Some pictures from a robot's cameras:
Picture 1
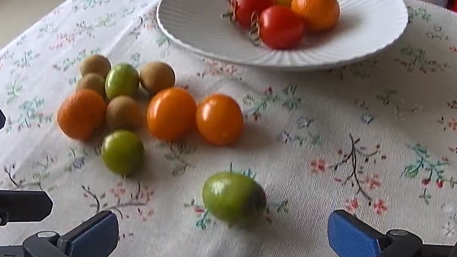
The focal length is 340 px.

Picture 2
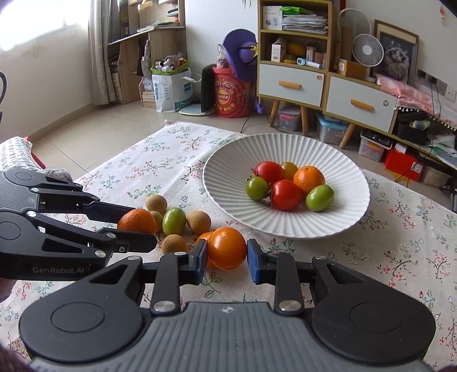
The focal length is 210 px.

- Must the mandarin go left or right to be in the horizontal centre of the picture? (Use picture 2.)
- left
